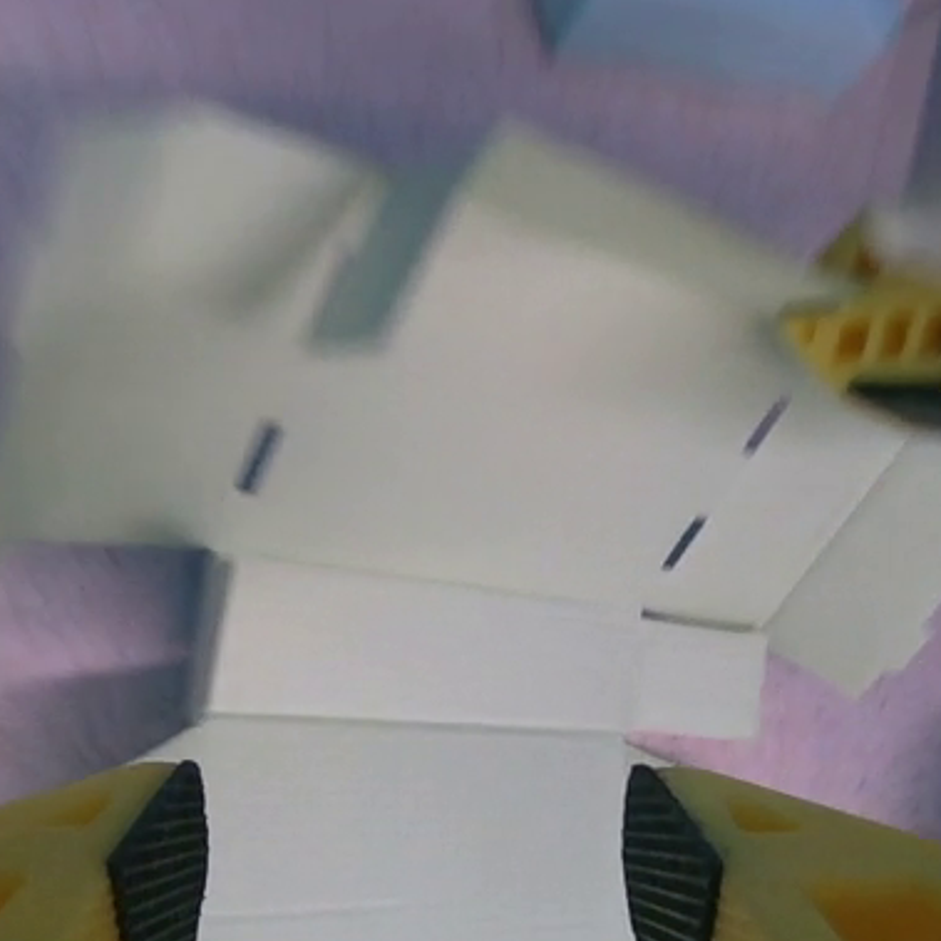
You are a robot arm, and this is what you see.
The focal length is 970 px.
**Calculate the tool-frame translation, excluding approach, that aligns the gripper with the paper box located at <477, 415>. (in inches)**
Right: 0.6 inches, down: 1.1 inches

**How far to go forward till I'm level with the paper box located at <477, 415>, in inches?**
6.2 inches

